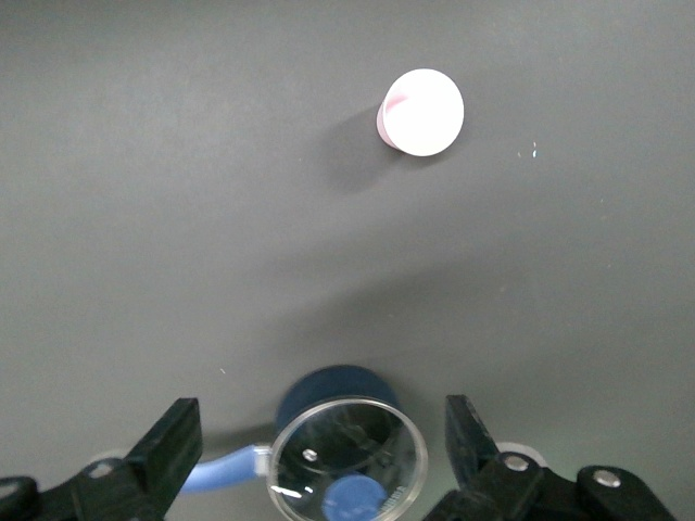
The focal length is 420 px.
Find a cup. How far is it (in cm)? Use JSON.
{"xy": [420, 111], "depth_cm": 38.2}
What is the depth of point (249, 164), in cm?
44.6
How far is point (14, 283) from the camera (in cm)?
43.8
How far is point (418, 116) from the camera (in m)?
0.383
